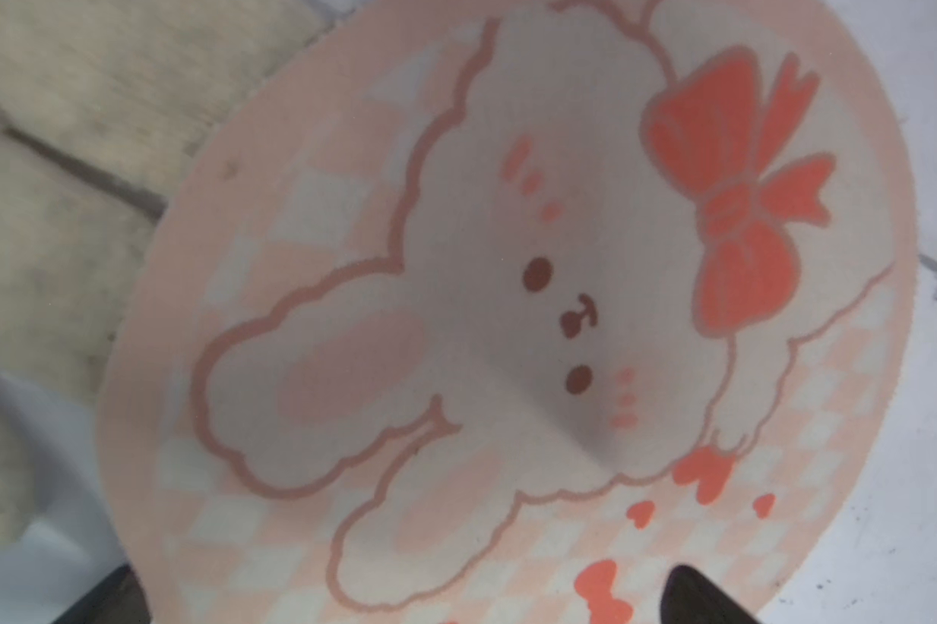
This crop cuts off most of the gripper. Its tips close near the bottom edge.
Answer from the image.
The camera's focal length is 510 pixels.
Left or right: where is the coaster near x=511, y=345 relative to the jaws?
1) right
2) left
1

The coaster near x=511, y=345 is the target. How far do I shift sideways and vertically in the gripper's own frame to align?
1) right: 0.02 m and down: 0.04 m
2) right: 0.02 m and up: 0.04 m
2

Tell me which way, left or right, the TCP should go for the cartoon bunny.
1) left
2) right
2

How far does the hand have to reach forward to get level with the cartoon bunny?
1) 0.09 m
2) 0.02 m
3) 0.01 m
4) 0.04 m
2

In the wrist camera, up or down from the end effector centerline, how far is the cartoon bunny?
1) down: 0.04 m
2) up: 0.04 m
2

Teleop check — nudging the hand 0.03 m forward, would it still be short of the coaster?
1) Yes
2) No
2

